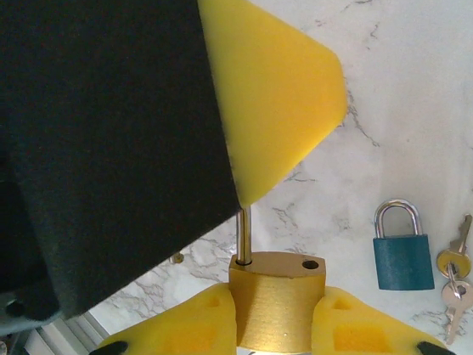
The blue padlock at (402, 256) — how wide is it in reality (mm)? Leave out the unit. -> 24
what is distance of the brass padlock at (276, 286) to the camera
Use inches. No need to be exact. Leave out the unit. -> 3
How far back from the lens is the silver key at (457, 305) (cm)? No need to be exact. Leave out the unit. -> 15
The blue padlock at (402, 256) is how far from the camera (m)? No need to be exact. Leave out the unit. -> 0.15
